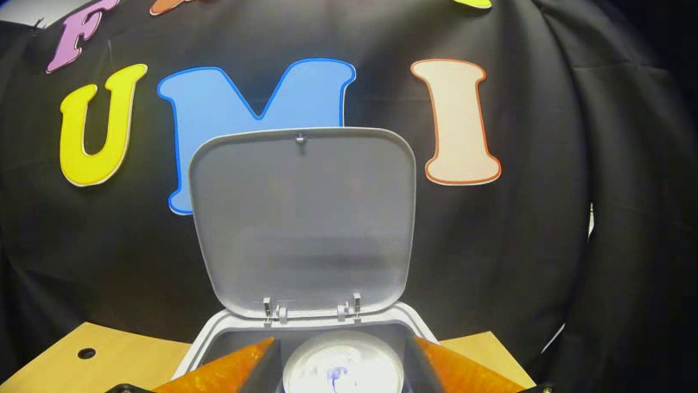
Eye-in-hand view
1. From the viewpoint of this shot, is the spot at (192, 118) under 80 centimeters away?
Yes.
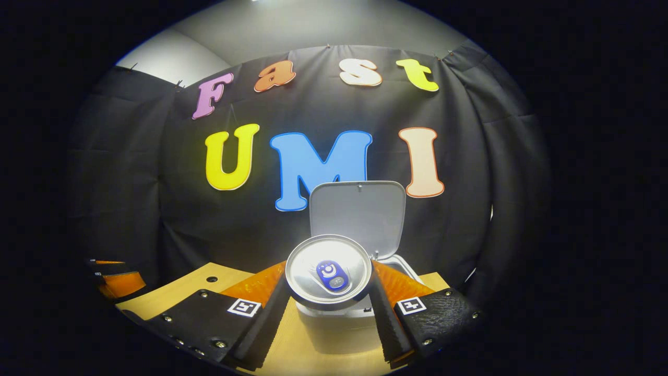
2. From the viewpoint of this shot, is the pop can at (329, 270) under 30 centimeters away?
Yes.
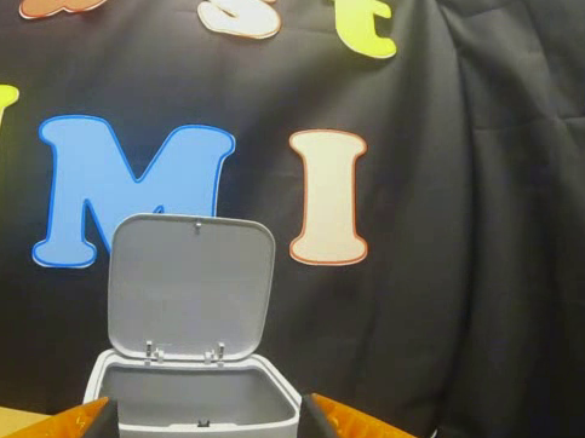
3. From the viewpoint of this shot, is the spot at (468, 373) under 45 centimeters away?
No.
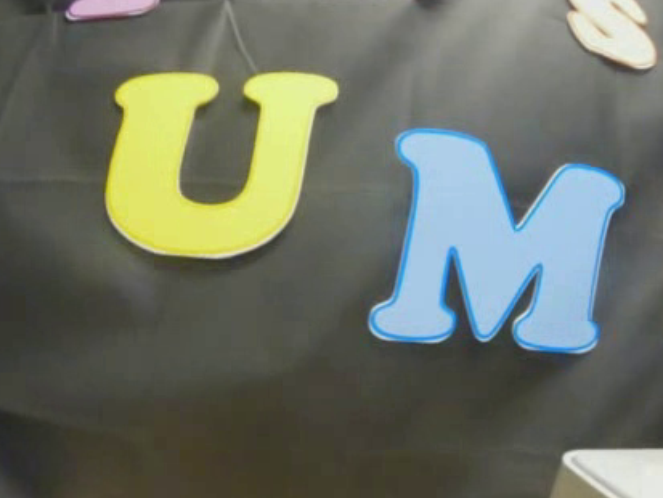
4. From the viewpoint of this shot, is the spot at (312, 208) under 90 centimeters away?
Yes.
